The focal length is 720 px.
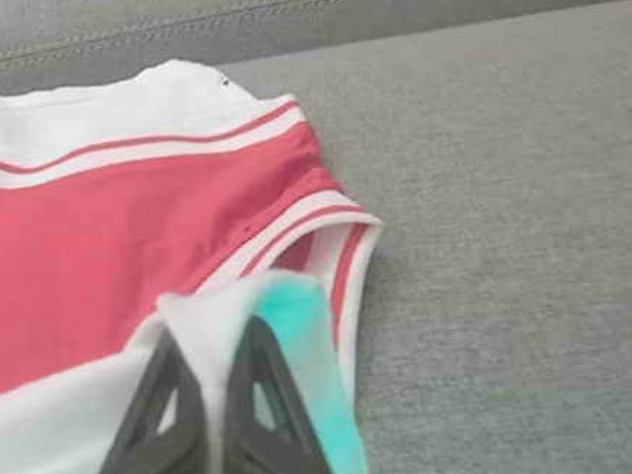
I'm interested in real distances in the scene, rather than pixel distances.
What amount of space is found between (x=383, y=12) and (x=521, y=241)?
11.34 inches

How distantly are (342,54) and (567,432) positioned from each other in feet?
0.686

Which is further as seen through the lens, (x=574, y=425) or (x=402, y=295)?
(x=402, y=295)

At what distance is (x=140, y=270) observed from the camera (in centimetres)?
20.7

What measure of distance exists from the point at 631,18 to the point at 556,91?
0.258 ft

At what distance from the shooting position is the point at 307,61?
0.328m

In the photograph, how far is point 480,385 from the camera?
0.576 feet

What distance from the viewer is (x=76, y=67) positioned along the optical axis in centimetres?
46.0

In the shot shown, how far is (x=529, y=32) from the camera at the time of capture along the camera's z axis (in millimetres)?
324

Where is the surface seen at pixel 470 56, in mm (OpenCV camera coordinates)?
(62, -73, 311)

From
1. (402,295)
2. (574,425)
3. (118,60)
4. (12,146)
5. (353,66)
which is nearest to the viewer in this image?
(574,425)

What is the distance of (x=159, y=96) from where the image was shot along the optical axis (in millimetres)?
292

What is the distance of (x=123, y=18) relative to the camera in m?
0.456

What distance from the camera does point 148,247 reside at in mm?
213

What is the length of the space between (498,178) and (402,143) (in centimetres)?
3.6

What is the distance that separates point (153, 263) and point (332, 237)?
5.3cm

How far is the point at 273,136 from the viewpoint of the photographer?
0.805 feet

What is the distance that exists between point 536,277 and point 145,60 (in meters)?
0.333

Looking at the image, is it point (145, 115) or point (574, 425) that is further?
point (145, 115)

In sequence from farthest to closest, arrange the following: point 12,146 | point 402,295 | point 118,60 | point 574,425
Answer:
1. point 118,60
2. point 12,146
3. point 402,295
4. point 574,425

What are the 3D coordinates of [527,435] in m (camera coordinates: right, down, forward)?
(0.046, 0.044, 0.165)

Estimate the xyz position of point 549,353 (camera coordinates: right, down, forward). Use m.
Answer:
(0.055, 0.028, 0.182)
